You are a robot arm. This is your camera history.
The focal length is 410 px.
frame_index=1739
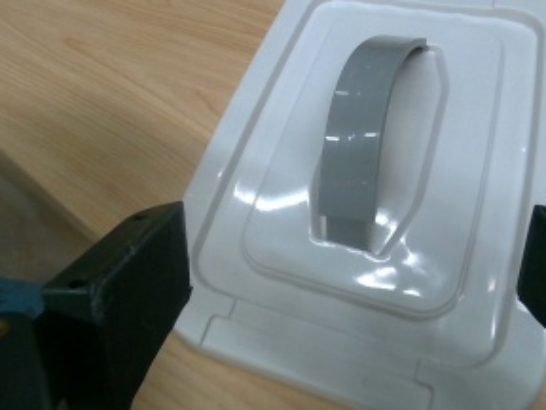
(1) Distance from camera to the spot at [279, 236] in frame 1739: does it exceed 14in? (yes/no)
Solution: No.
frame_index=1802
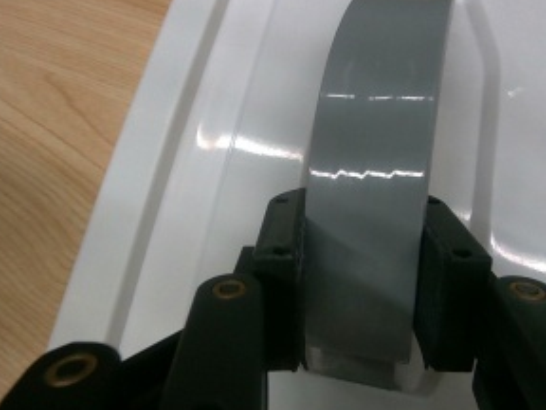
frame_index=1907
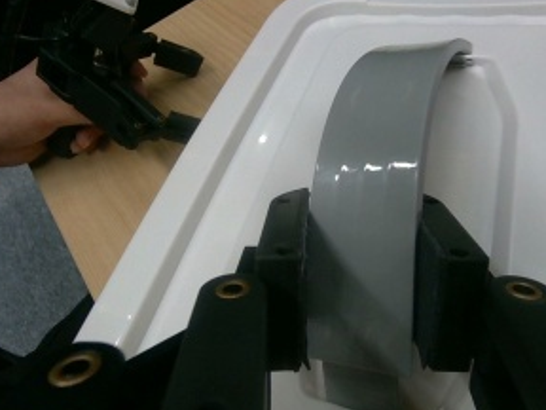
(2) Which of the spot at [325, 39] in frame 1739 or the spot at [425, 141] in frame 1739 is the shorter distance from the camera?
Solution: The spot at [425, 141] in frame 1739.
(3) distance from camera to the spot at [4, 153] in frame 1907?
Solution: 13.4in.
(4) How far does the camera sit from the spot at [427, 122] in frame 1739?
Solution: 8.1in.
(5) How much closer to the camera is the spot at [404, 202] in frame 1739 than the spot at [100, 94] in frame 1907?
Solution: 4.1in.
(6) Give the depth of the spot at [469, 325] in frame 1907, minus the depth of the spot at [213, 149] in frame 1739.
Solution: -5.7in.
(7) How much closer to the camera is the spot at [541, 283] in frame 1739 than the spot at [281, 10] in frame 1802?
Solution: 2.6in.
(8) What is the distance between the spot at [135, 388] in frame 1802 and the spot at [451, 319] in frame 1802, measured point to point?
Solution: 2.1in.
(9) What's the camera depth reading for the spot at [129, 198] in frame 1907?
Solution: 13.5in.
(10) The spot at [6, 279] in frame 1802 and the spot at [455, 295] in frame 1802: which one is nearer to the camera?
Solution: The spot at [455, 295] in frame 1802.
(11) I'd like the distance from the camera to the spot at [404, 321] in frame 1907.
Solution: 3.4in.
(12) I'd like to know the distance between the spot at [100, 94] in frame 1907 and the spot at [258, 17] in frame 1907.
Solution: 8.2in.
